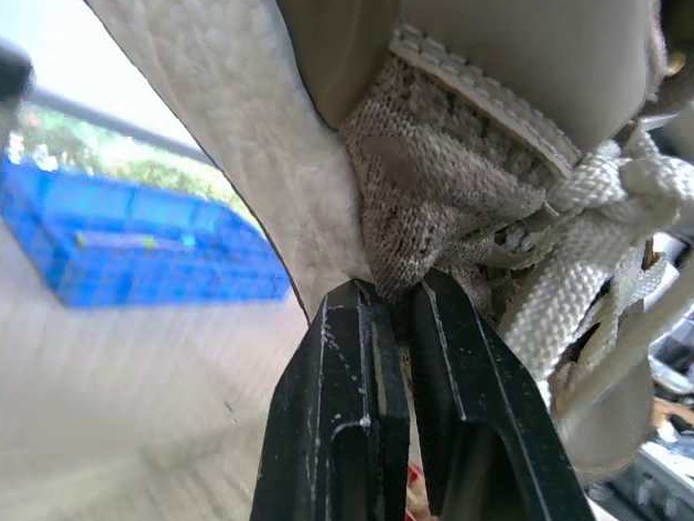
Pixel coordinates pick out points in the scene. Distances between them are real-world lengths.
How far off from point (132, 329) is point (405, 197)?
43.6 centimetres

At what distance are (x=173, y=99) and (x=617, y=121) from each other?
93 mm

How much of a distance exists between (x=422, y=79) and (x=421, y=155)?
0.01 meters

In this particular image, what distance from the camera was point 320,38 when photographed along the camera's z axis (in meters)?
0.07

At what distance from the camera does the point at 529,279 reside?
0.290 ft

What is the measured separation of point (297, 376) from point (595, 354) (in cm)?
7.5

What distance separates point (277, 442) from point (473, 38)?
0.06 m

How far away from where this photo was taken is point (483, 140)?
0.228 ft

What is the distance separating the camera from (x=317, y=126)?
0.275ft

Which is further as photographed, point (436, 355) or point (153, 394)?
point (153, 394)

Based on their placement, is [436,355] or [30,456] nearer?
[436,355]

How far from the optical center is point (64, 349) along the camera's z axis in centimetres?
37.1

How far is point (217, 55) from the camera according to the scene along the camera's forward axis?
0.09 m

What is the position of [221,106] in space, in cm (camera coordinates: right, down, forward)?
(-2.7, -3.4, 9.7)

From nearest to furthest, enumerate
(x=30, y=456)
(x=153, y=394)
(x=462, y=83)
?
(x=462, y=83)
(x=30, y=456)
(x=153, y=394)

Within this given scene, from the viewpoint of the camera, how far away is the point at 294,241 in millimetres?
102

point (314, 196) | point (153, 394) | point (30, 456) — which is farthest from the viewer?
point (153, 394)

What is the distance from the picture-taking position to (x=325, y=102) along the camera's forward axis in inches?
3.11

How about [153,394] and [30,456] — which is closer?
[30,456]

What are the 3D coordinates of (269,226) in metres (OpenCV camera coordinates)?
(-0.019, -0.008, 0.107)

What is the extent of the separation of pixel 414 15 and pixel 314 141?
3.0cm

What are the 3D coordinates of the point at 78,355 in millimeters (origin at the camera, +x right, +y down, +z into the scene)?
(-228, 81, 374)

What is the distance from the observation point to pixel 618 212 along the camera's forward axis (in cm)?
8.2
